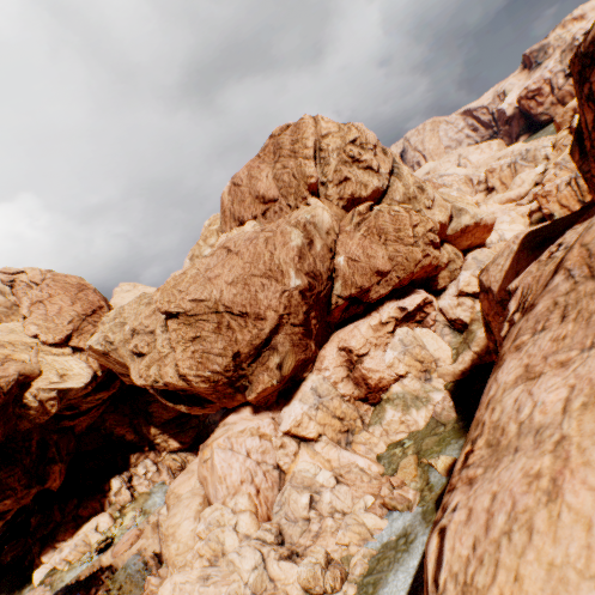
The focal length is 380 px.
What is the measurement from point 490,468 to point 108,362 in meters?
53.9

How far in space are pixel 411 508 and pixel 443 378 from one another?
1755 cm

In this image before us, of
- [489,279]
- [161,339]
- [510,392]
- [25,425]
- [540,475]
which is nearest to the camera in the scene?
[540,475]

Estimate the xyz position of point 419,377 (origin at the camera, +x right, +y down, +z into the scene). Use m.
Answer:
(13.67, 8.93, 41.14)

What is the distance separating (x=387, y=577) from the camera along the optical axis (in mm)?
22244

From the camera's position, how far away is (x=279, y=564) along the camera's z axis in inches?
988

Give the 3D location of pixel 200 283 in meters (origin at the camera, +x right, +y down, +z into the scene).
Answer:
(-9.02, -1.26, 37.21)

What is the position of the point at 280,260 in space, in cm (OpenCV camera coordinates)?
(-141, -337, 3623)

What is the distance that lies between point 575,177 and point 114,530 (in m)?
76.7

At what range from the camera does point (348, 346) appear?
40357 mm

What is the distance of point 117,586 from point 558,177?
74.1 metres

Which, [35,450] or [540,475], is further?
[35,450]

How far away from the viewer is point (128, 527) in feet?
179

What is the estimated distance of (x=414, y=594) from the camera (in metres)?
19.9

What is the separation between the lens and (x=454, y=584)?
6.28m

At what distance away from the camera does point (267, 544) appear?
27.0 meters

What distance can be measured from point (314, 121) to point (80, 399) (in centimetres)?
4807

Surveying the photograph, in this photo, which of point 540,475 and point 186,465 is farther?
point 186,465

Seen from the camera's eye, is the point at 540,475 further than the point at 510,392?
No

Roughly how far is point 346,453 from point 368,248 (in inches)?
843

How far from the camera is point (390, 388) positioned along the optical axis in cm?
4016

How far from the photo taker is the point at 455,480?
26.7 ft

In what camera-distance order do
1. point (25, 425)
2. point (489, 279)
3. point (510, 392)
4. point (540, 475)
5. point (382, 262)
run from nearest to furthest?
point (540, 475) → point (510, 392) → point (489, 279) → point (382, 262) → point (25, 425)
